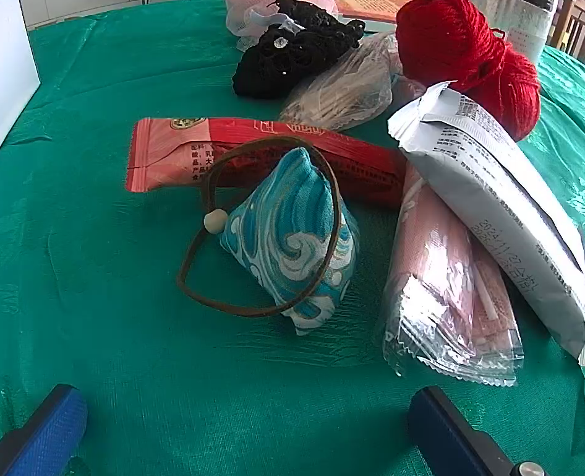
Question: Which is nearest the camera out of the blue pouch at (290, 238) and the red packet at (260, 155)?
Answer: The blue pouch.

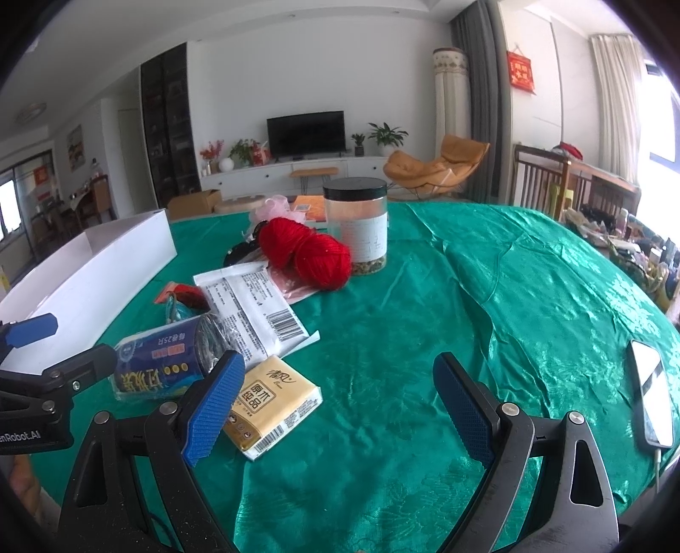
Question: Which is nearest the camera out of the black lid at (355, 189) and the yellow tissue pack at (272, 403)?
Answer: The yellow tissue pack.

